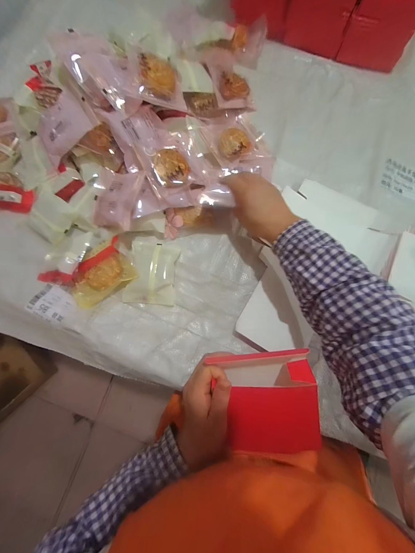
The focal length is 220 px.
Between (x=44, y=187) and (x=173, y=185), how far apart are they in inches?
10.32

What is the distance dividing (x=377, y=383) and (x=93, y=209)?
0.502 metres

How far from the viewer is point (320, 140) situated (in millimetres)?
473

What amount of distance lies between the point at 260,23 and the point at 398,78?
33.3cm

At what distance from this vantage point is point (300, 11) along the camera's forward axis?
46.2 centimetres

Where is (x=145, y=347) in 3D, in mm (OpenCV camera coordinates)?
(-110, 126, 386)

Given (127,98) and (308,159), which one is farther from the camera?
(308,159)

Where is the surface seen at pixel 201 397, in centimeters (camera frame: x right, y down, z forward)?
(-0.8, 15.6, 27.9)

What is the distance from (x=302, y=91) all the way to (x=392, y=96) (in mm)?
192

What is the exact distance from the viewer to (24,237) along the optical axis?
450 millimetres

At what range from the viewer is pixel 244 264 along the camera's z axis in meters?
0.428

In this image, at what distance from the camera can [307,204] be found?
1.474ft

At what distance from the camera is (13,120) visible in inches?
18.28

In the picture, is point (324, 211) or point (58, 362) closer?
point (324, 211)

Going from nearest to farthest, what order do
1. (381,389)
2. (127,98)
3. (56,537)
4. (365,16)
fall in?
(381,389), (56,537), (127,98), (365,16)

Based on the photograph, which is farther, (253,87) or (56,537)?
(253,87)

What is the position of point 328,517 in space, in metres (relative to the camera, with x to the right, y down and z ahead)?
(0.100, 0.199, 0.179)

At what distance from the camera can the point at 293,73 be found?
0.499 m

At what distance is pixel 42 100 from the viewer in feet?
1.417

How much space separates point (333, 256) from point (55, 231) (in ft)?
1.597

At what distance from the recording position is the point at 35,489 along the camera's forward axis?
3.222 feet

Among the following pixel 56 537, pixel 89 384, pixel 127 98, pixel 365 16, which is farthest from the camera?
pixel 89 384

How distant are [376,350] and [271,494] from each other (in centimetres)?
17.6
